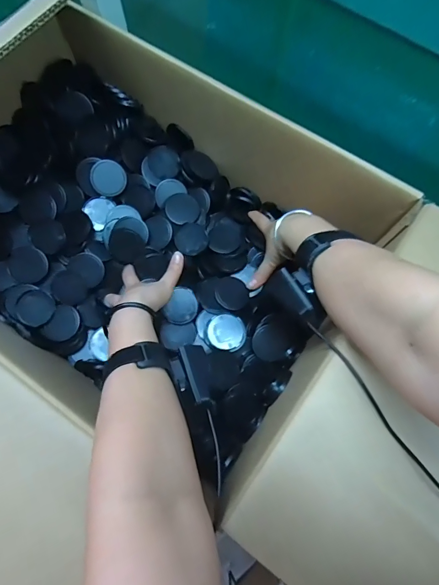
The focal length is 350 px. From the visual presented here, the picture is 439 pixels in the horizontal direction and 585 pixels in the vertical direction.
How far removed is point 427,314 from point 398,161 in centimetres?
86.2

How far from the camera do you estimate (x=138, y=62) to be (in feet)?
1.561

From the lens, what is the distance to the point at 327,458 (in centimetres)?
29.6

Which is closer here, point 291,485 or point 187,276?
point 291,485

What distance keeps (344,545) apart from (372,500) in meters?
0.042

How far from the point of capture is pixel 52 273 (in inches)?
19.71

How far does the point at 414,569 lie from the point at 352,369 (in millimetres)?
156

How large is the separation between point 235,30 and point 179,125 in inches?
23.64

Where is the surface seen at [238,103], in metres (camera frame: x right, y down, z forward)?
(0.024, -0.234, 0.431)

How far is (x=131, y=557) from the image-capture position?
0.616 feet

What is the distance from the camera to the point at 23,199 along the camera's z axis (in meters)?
0.506

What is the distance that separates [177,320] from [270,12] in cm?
86.6

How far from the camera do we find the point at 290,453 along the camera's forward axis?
298 mm

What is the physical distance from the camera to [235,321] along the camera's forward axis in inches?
18.76

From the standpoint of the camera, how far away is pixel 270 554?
0.905ft

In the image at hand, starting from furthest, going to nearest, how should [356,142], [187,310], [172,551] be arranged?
[356,142] > [187,310] > [172,551]

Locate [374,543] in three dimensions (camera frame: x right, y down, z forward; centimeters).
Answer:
(12.4, 20.0, 27.8)

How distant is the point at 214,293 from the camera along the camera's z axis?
1.613 ft

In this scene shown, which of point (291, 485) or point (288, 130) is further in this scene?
point (288, 130)

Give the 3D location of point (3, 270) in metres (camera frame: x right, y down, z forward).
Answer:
(-0.306, -0.031, 0.495)

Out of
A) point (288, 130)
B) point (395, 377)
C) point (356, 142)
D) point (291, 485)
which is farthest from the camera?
point (356, 142)

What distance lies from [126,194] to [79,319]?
7.83 inches

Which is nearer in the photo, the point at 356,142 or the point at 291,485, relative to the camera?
the point at 291,485
